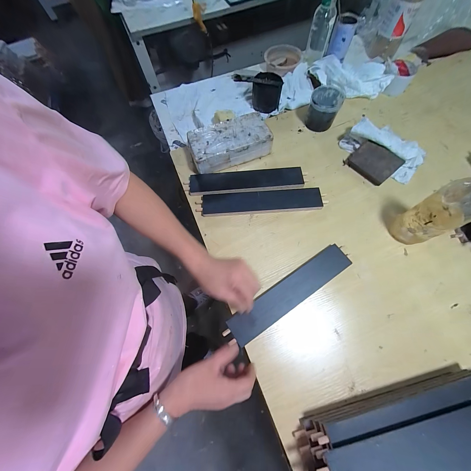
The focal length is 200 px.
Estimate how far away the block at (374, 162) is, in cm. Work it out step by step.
Edge pixels: (354, 150), (391, 175)
True size ≈ 11.2 cm
Size in the image = √((391 − 354)² + (175 − 150)²) = 45 px
Depth = focal length × true size / size in the image = 200 × 11.2 / 45 = 49.8 cm
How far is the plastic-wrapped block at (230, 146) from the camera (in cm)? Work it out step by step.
Edge pixels: (190, 154), (271, 131)
True size ≈ 21.9 cm
Size in the image = √((271 − 190)² + (154 − 131)²) = 84 px
Depth = focal length × true size / size in the image = 200 × 21.9 / 84 = 52.1 cm
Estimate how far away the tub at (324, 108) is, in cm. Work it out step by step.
Edge pixels: (334, 86), (311, 131)
True size ≈ 13.8 cm
Size in the image = √((334 − 311)² + (131 − 86)²) = 51 px
Depth = focal length × true size / size in the image = 200 × 13.8 / 51 = 54.1 cm
